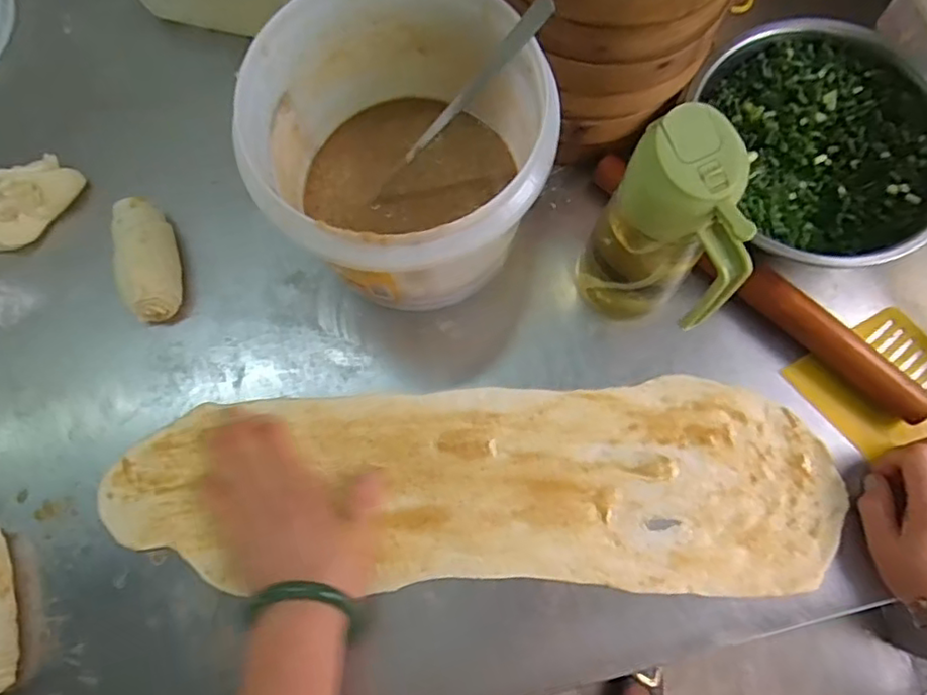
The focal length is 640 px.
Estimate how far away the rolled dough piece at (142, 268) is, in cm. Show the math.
Endpoints: (141, 197), (152, 324)
True span ≈ 9.9 cm
Apparent span = √((152 − 141)² + (324 − 197)²) = 127 px
Distance from the camera = focal length × true span ÷ apparent span = 640 × 9.9 ÷ 127 = 49.9 cm
